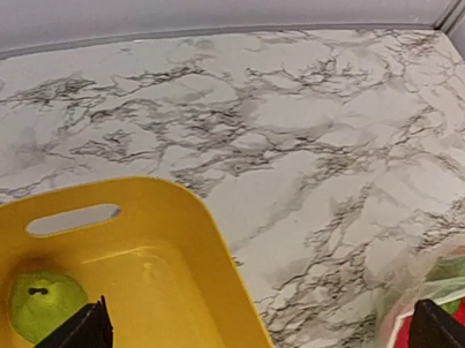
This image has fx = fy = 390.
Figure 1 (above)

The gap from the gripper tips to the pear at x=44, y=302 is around 222 millimetres.
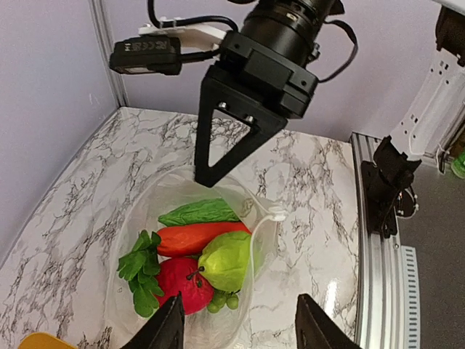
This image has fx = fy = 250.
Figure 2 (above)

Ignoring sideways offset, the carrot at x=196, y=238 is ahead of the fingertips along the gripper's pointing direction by 171 millimetres.
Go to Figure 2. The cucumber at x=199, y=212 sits 240 millimetres from the gripper's fingertips.
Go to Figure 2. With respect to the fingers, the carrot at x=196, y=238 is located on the left.
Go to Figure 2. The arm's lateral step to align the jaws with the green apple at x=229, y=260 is 9 millimetres to the left.
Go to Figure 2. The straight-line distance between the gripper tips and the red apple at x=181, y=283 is 174 millimetres.
